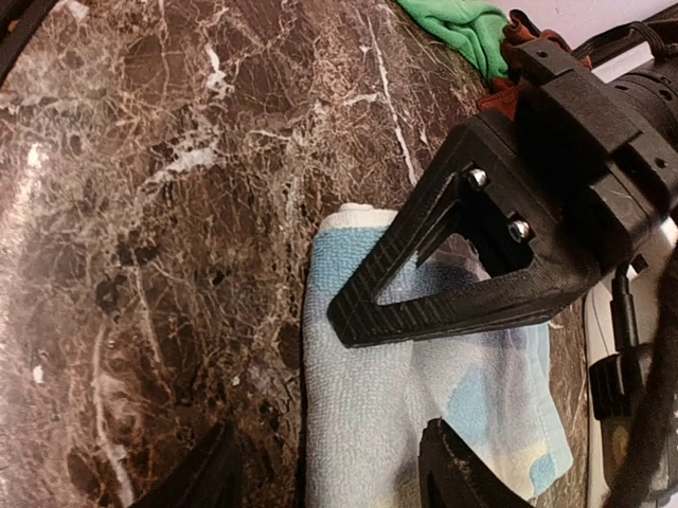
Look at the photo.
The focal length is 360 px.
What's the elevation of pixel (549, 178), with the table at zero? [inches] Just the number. 3
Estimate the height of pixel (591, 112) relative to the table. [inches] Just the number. 4
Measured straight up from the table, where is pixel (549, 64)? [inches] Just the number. 4
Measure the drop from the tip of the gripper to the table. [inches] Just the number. 1
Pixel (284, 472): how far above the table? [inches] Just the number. 0
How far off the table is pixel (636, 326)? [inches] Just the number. 4
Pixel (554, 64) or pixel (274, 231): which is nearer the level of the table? pixel (274, 231)
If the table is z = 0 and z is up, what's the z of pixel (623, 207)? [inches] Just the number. 4
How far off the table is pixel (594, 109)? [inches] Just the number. 4
